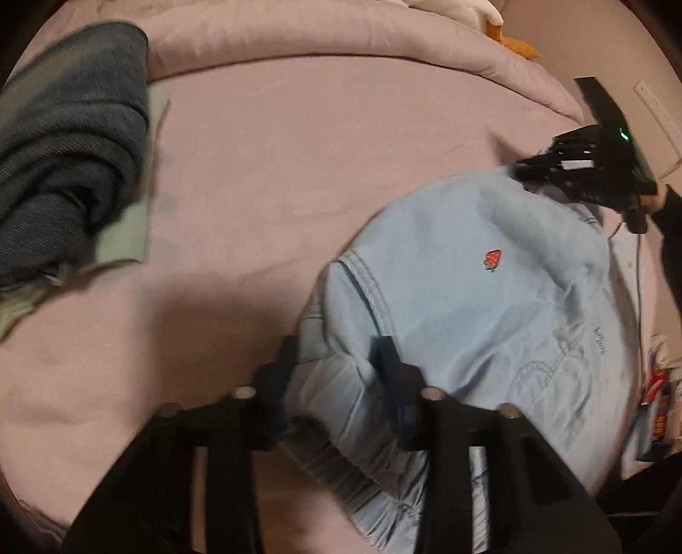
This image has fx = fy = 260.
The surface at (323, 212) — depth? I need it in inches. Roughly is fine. 6 in
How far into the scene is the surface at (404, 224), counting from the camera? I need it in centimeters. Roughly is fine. 15 cm
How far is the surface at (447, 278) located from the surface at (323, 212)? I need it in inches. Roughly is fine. 3 in
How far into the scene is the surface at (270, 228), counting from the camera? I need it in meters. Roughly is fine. 0.14 m
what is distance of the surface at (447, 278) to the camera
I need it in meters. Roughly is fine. 0.14 m
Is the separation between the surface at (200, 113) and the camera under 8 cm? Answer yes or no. no
